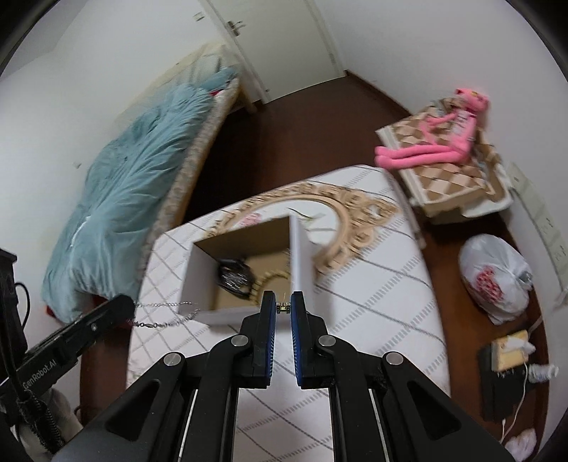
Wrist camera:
- Which has the larger distance to the camera, pixel (366, 143) or pixel (115, 173)?
- pixel (115, 173)
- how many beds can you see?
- there's one bed.
- Of the two, pixel (264, 54) and the white box at (227, 315), which is closest to the camera?
- the white box at (227, 315)
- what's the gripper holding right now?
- a thin metal chain
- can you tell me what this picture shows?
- a black gripper with a thin chain is over a white patterned table with an open box on it, in a room with a bed on the left, a dark floor, and a pink stuffed toy on a checkered surface on the right.
